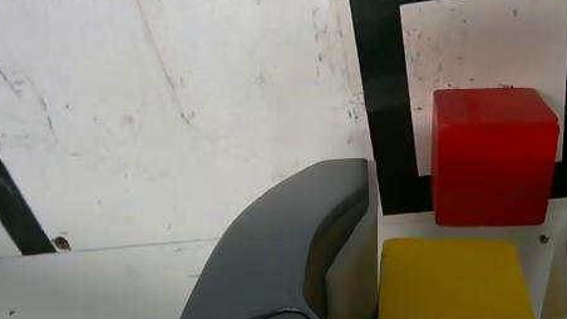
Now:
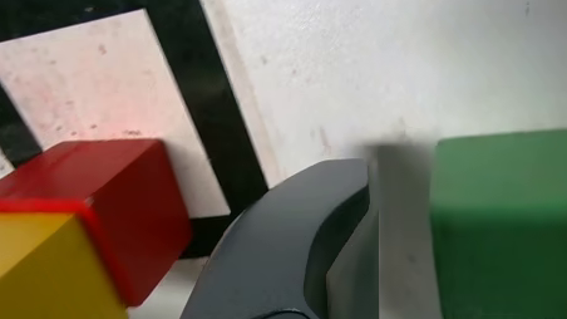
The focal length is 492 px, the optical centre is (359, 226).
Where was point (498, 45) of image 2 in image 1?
out of view
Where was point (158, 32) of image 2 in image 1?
out of view
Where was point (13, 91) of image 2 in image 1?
[408, 45]
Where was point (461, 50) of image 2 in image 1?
out of view
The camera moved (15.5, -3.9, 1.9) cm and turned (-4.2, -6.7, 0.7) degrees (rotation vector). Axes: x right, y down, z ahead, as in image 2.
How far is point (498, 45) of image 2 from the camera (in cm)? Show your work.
Match in image 1: out of view, so can't triangulate
Depth ≈ 12.7 cm
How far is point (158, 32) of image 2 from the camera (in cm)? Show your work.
Match in image 1: out of view, so can't triangulate
Depth ≈ 14.1 cm
